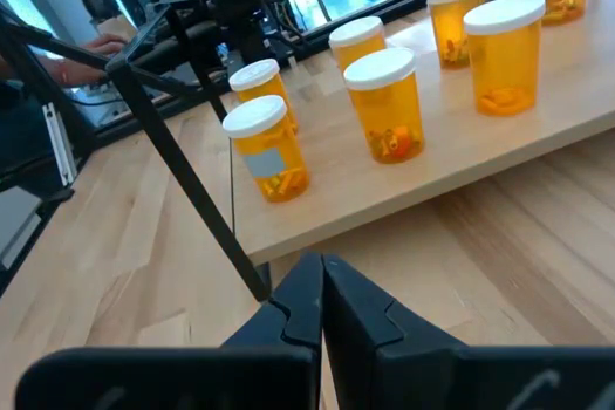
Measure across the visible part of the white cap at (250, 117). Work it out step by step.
True size ~ 4.3 cm
Edges: (225, 129), (284, 103)
Size in pixels = sqrt((284 - 225)**2 + (129 - 103)**2) = 64 px
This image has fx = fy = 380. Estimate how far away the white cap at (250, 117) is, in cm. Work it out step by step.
Distance from the camera = focal length * true size / size in pixels = 380 * 4.3 / 64 = 25.5 cm
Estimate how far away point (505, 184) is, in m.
0.278
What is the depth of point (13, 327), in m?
0.371
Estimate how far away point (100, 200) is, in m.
0.533
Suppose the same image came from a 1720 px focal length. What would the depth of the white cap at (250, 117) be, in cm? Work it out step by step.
Distance from the camera = focal length * true size / size in pixels = 1720 * 4.3 / 64 = 115.6 cm
